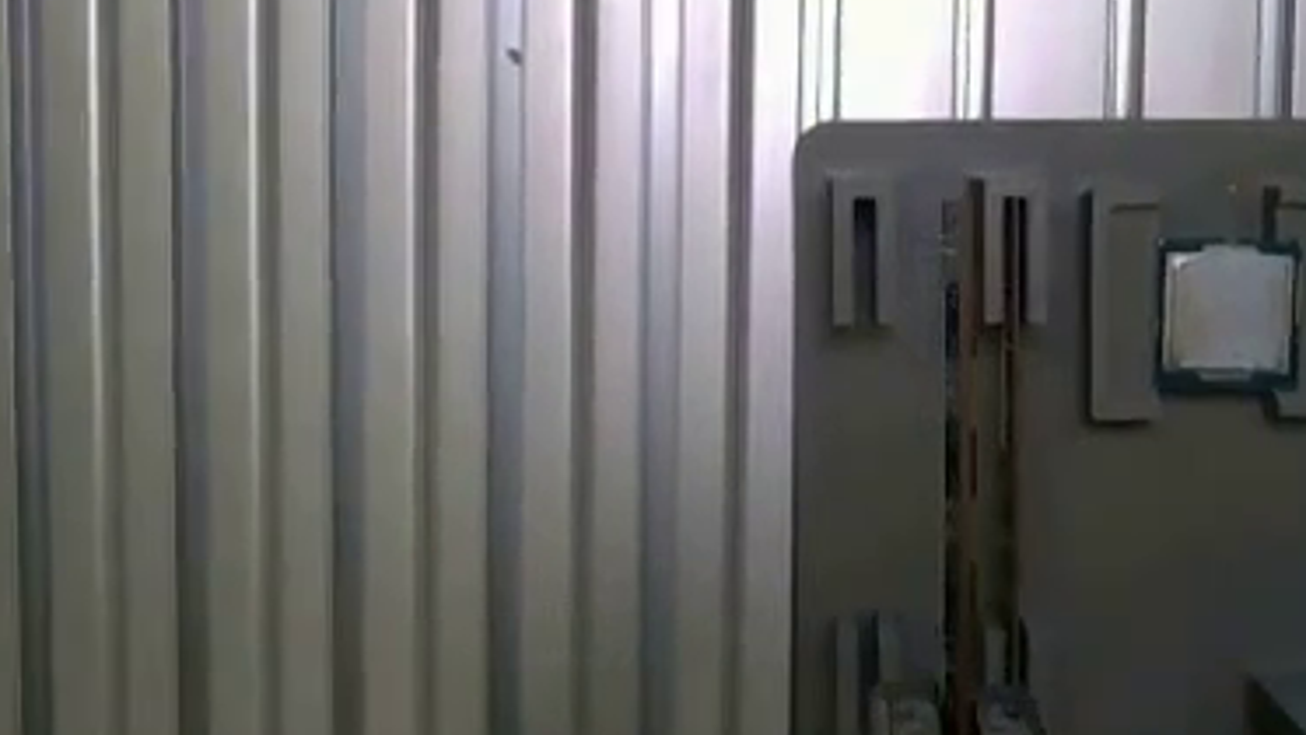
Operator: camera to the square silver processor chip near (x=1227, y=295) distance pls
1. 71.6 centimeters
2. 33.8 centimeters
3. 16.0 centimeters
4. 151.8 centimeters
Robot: 2
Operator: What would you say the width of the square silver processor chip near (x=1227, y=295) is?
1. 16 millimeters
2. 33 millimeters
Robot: 2
